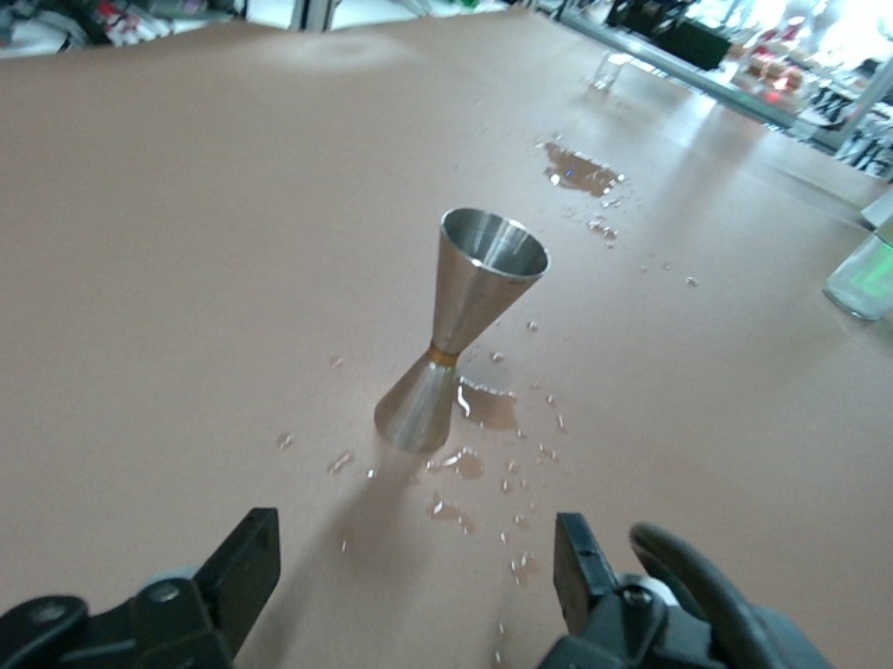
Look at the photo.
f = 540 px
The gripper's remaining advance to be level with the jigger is 76 mm.
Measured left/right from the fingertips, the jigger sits 13 mm to the right.
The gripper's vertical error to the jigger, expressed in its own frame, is 61 mm up.
